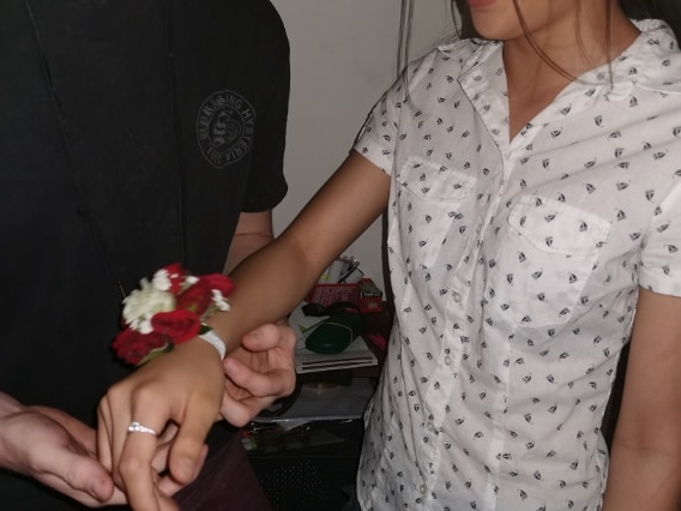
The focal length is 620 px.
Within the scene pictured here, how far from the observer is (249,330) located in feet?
3.07

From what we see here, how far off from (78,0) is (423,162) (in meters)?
0.57

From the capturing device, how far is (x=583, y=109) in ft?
2.98

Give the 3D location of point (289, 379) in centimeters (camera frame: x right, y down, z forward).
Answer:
(-7, 17, 88)

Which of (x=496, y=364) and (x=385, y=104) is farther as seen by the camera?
(x=385, y=104)

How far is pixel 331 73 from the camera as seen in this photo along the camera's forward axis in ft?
5.72

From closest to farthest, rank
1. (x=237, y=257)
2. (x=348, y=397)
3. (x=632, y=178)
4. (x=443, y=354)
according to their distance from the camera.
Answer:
(x=632, y=178) < (x=443, y=354) < (x=237, y=257) < (x=348, y=397)

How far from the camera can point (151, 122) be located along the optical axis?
95 centimetres

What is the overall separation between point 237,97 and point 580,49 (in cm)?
55

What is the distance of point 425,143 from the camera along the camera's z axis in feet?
3.52

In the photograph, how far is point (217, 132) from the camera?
1.03 meters

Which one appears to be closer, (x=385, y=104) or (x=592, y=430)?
(x=592, y=430)

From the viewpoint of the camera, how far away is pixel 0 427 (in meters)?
0.72

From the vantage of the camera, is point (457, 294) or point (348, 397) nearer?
point (457, 294)

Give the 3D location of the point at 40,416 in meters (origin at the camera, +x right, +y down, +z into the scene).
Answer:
(-0.34, 0.18, 0.72)

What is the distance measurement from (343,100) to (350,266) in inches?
19.8

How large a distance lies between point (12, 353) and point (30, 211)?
0.65ft

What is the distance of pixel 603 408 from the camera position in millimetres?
968

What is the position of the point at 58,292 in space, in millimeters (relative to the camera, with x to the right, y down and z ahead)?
(-390, 51, 872)

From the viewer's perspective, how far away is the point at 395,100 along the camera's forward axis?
1.14 m

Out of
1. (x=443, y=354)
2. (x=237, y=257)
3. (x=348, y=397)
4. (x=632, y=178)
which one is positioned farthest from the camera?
(x=348, y=397)

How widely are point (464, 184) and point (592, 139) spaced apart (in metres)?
0.20

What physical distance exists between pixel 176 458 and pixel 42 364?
0.36 meters
